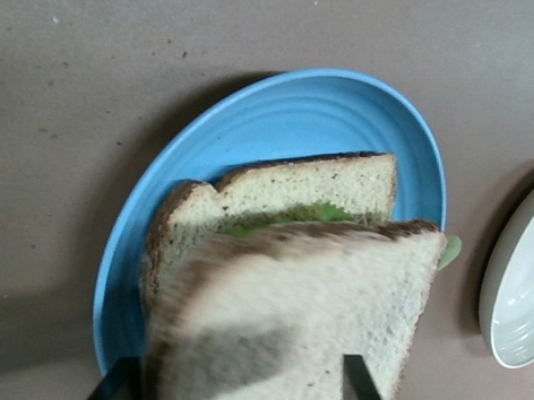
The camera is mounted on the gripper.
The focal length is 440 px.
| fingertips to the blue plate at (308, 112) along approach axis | 2.0 inches |
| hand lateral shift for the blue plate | 1.1 inches right |
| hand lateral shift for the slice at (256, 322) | 0.2 inches right |
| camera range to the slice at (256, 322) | 6.2 inches |
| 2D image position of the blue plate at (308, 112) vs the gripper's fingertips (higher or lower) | Higher |
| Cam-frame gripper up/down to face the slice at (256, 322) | Up |
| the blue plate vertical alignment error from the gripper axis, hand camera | 4.1 inches up |
